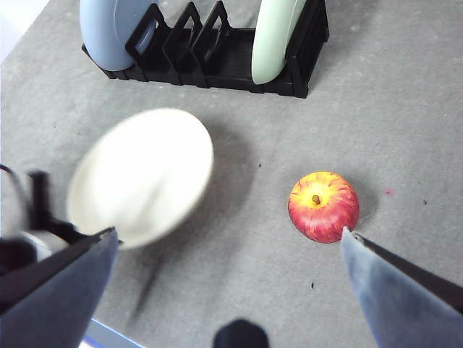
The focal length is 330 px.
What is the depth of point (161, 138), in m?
0.456
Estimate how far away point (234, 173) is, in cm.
44.7
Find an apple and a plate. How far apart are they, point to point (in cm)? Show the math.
Apple: pixel (323, 201), depth ≈ 32.6 cm
Plate: pixel (142, 179), depth ≈ 45.8 cm
Gap in the image plane ≈ 22.1 cm
Depth gap = 45.8 − 32.6 = 13.2 cm
Distance = √(gap in the image plane² + depth gap²) = √(22.1² + 13.2²) = 25.7 cm
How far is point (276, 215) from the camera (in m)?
0.400
